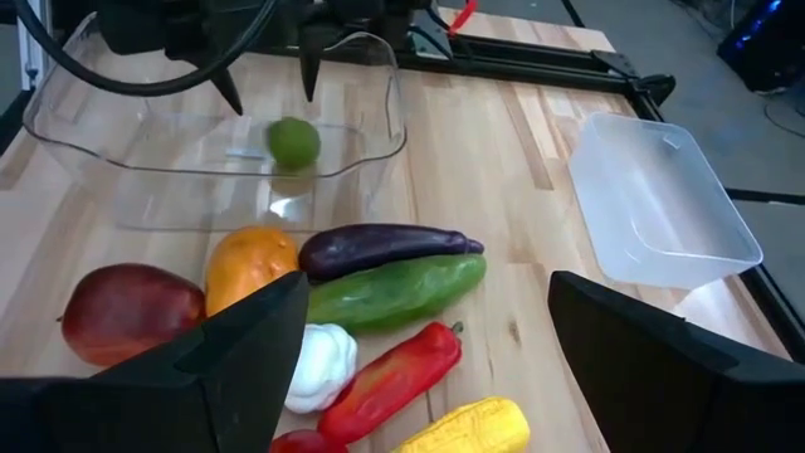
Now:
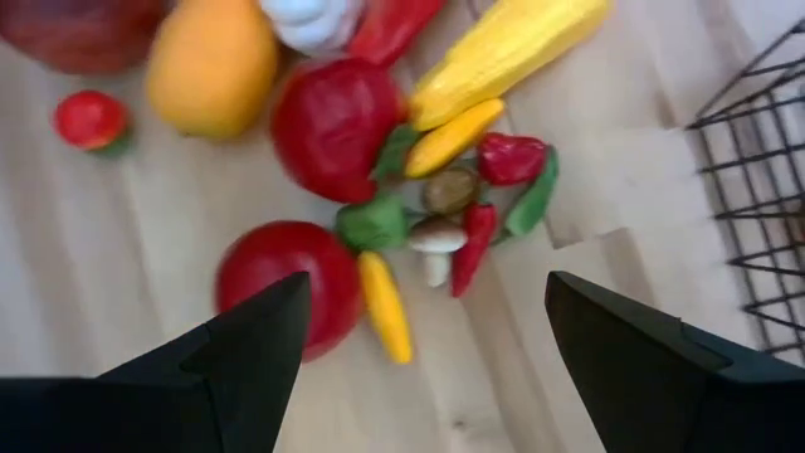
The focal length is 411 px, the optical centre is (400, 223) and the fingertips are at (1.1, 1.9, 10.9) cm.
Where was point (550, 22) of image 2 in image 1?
[482, 451]
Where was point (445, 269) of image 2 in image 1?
out of view
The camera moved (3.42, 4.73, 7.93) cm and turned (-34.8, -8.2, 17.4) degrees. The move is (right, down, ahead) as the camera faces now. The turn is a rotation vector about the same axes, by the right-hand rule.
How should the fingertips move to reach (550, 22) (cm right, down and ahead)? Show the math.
In image 1: (482, 451)
Lens distortion: small
Corrected for the turn = (482, 451) rotated by (34.8, 8.2, -17.4) degrees = (558, 147)
Disparity in y = 147 − 22 = 125 px
Pixels from centre = 147 − 223 = -76 px
Depth = (focal length × move down − pixels from centre × move ahead) / disparity = (411 × 4.73 − (-76) × 7.93) / 125 = (1944.03 − (-602.68)) / 125 = 2546.71 / 125 = 20.4 cm
Right of the camera = (x − centre x) × depth / focal length = (550 − 400) × 20.4 / 411 = 7.4 cm
Down from the camera = (y − centre y) × depth / focal length = (22 − 223) × 20.4 / 411 = -10.0 cm
Offset = (right, down, depth) − fingertips = (7.4, -10.0, 20.4) − (1.1, 1.9, 10.9) = (6.3, -11.9, 9.5) cm
Is that point where the fingertips would close? no
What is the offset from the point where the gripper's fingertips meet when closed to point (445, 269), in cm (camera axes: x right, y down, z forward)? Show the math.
In image 1: out of view, so can't triangulate
Depth by eye ≈ 21.5 cm
Right of the camera = (x − centre x) × depth / focal length = (445 − 400) × 21.5 / 411 = 2.4 cm
Down from the camera = (y − centre y) × depth / focal length = (269 − 223) × 21.5 / 411 = 2.4 cm
Offset = (right, down, depth) − fingertips = (2.4, 2.4, 21.5) − (1.1, 1.9, 10.9) = (1.3, 0.5, 10.6) cm
Is that point where the fingertips would close? no
